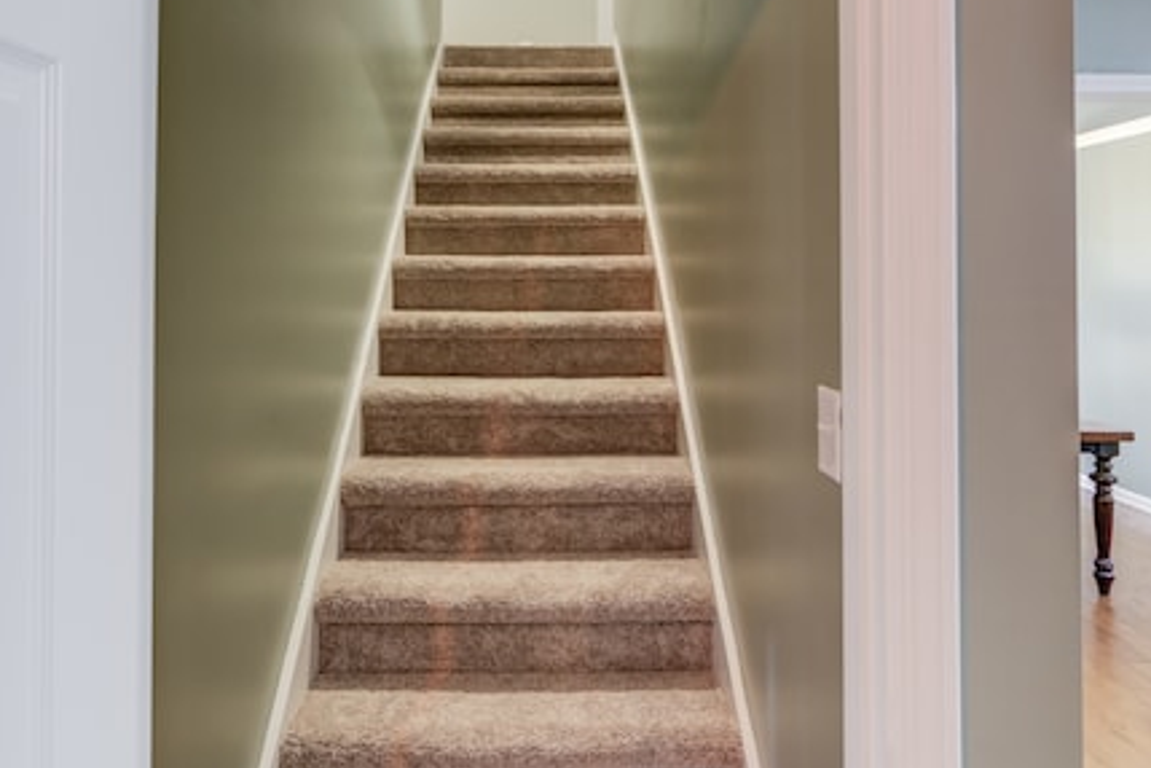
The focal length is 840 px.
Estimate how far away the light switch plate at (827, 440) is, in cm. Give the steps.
Edge pixels: (829, 387), (829, 479)
Actual span ≈ 11.1 cm
Apparent span = 479 - 387 = 92 px
Depth = focal length * actual span / apparent span = 840 * 11.1 / 92 = 101.3 cm
